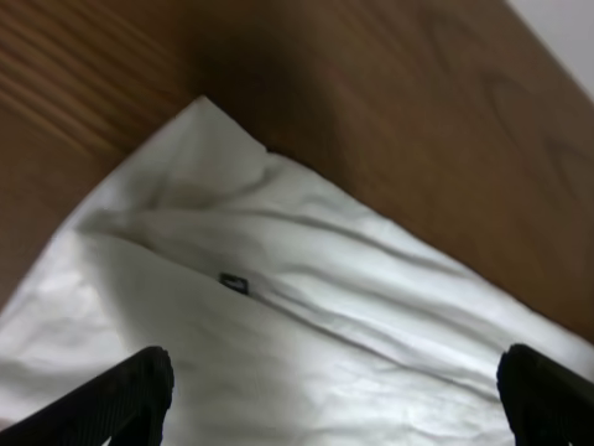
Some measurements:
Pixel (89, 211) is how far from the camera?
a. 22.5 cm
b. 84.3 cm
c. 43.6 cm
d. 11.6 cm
a
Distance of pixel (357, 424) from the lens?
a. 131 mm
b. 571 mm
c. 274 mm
c
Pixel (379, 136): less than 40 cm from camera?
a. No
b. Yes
b
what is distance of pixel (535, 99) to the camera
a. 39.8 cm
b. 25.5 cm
a
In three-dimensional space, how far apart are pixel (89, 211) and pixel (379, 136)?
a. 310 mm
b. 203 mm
b
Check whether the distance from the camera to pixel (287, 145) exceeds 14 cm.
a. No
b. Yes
b
